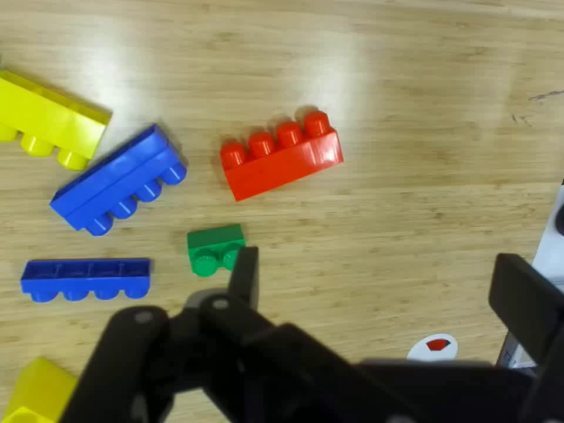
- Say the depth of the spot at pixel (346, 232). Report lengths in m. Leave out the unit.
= 0.565
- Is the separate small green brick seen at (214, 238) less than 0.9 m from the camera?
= yes
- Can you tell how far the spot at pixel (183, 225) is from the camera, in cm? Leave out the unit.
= 50.6
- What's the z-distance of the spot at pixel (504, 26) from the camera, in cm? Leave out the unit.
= 48.7
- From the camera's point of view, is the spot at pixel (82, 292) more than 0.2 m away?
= yes
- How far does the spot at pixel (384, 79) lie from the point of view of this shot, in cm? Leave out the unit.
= 48.2
